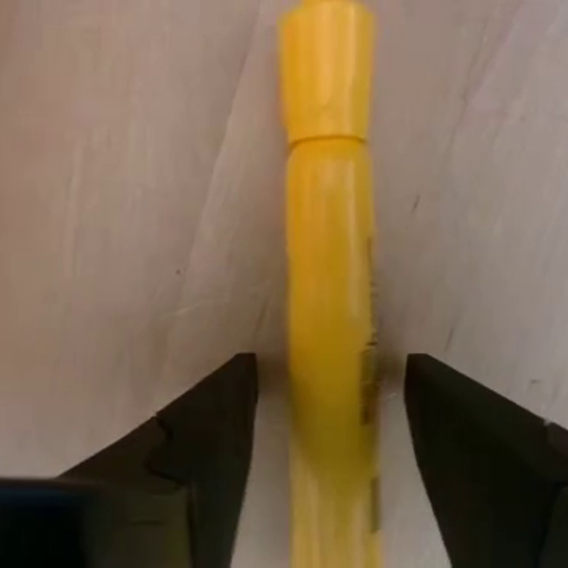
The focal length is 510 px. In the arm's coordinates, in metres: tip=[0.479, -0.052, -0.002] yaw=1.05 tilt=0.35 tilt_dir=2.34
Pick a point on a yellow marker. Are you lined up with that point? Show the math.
Yellow marker: pixel (330, 284)
Spot straight below the gripper: (314, 378)
Offset right in the image: about -0.001 m
Offset up in the image: about 0.020 m
Image right, in the arm's axes = (cos(yaw), sin(yaw)) = (cos(1.05), sin(1.05)) = (0.498, 0.867)
Image up, in the arm's axes = (-sin(yaw), cos(yaw)) = (-0.867, 0.498)
Move = offset right * image right + offset up * image up = -0.001 * (0.498, 0.867) + 0.020 * (-0.867, 0.498) = (-0.018, 0.009) m
Goal = tip + move = (0.479, -0.052) + (-0.018, 0.009) = (0.461, -0.043) m
Distance to move = sqrt((-0.018)^2 + 0.009^2) = 0.02012 m
Lined up (within 0.02 m)? 0.02012 >= 0.02, so no
